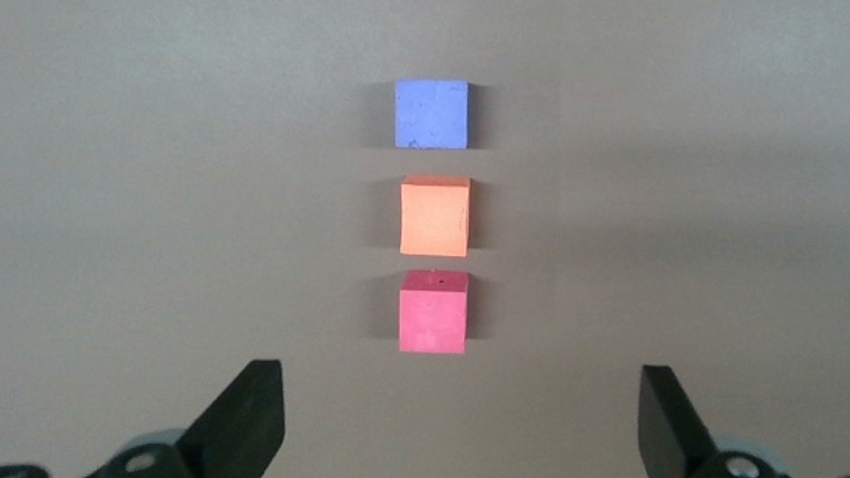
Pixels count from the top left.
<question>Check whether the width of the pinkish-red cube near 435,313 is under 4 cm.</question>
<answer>nope</answer>
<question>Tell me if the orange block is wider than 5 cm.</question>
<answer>yep</answer>
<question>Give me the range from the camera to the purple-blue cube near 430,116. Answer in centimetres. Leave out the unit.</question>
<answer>52.2</answer>
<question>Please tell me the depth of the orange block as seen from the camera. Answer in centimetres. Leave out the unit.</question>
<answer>53.5</answer>
